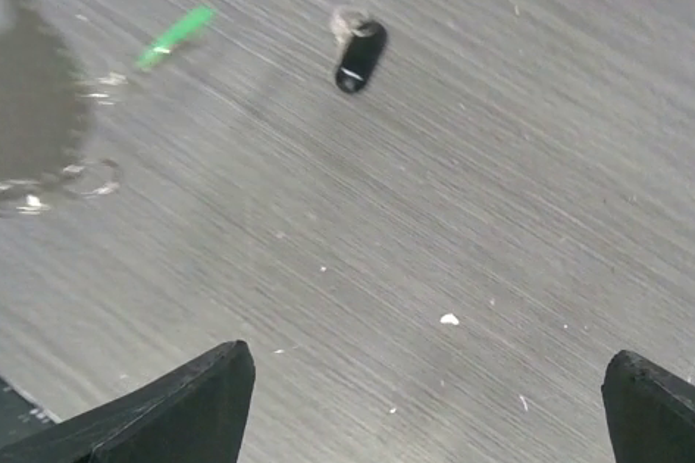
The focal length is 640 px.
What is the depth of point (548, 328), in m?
0.375
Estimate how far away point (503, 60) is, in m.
0.394
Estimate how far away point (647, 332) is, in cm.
37.0
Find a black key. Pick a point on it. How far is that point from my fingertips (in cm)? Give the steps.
Where the fingertips would meet: at (424, 364), depth ≈ 14.9 cm
Black key: at (369, 36), depth ≈ 40.0 cm
Forward = object depth − fingertip depth = 40.0 − 14.9 = 25.1 cm
Right of the fingertips ≈ -4.0 cm
Down from the fingertips ≈ -17.7 cm
Total distance = √(forward² + right² + down²) = √(25.1² + (-4.0)² + (-17.7)²) = 31.0 cm
